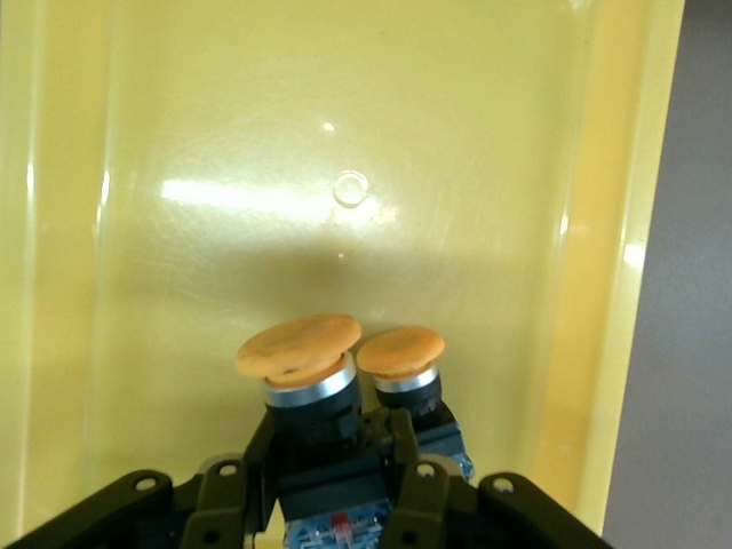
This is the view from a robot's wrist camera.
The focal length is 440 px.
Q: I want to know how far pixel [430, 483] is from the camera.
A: ~0.11 meters
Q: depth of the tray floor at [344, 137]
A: ~0.20 meters
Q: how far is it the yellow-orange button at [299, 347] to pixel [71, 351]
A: ~0.11 meters
